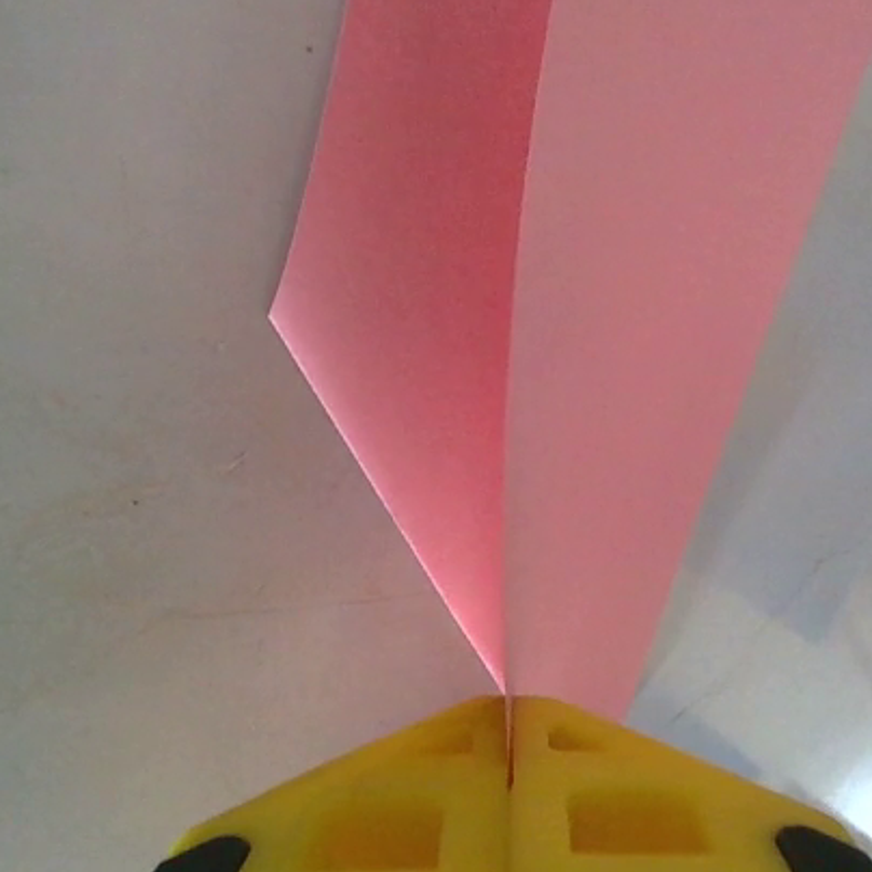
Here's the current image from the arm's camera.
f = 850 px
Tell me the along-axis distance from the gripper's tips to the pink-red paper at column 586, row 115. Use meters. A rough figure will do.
About 0.04 m.

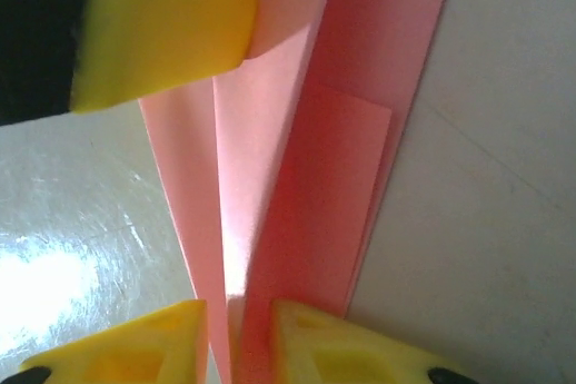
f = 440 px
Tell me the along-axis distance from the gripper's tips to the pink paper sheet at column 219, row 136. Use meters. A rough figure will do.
About 0.02 m.

